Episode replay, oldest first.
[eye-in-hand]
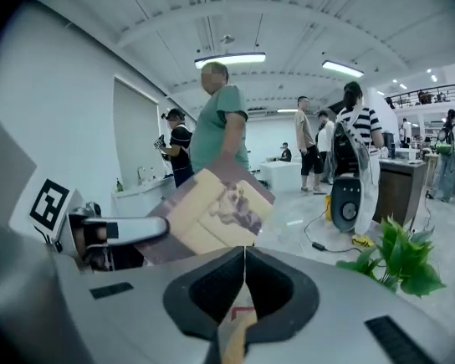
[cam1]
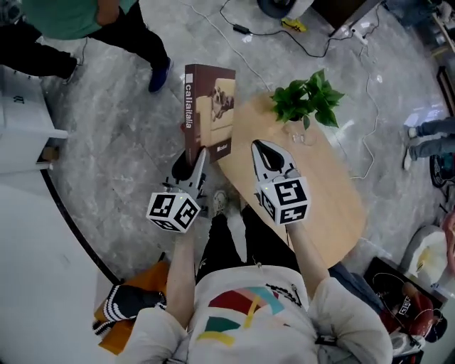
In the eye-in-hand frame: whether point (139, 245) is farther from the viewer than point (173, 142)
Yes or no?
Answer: No
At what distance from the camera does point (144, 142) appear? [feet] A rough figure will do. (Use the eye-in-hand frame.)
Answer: I'd estimate 7 ft.
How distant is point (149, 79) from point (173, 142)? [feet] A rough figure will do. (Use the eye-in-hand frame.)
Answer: Around 6 ft, point to point.
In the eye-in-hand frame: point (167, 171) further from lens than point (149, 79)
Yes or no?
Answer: Yes
